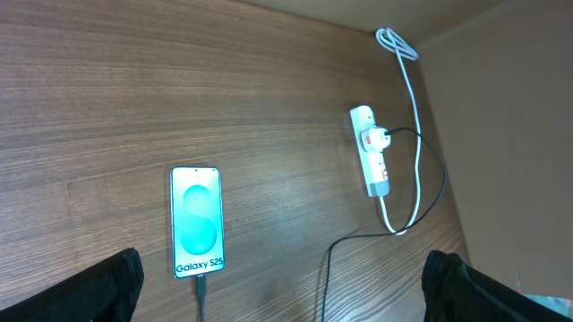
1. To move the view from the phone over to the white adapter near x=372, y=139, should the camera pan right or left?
Right.
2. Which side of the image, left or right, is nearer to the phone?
Left.
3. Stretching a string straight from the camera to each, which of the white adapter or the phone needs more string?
The white adapter.
